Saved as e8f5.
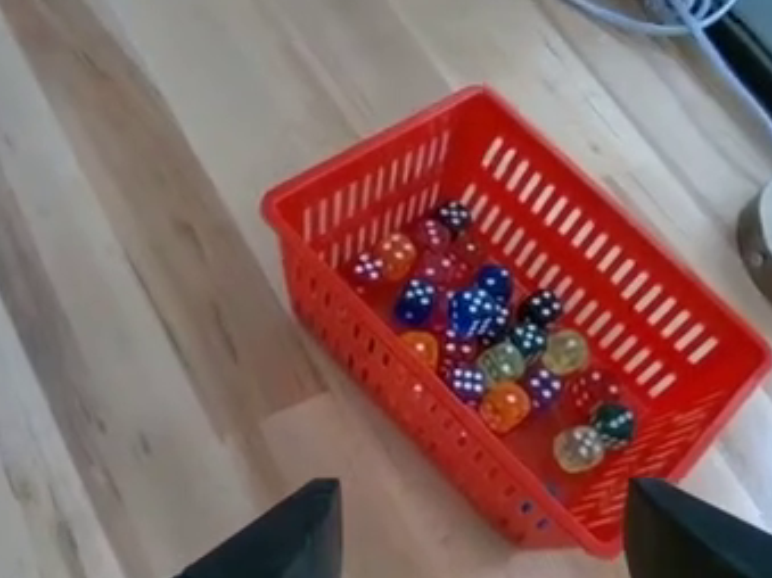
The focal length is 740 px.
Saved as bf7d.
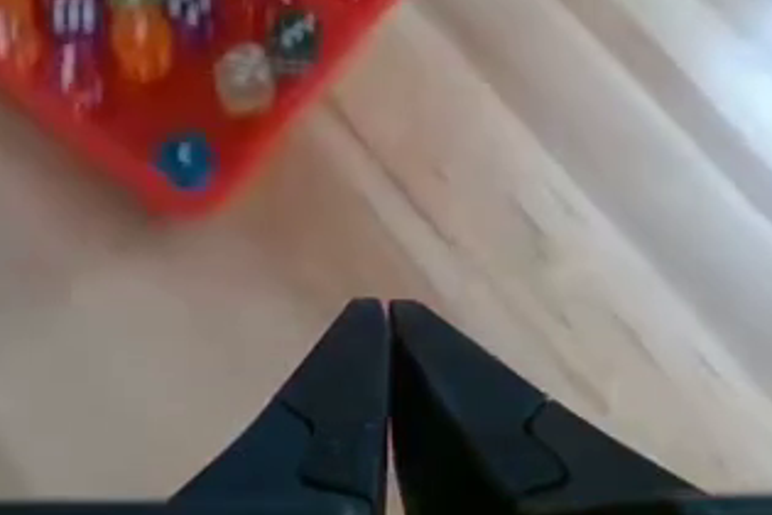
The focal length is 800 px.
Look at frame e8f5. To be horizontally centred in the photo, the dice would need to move left.
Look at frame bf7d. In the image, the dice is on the left.
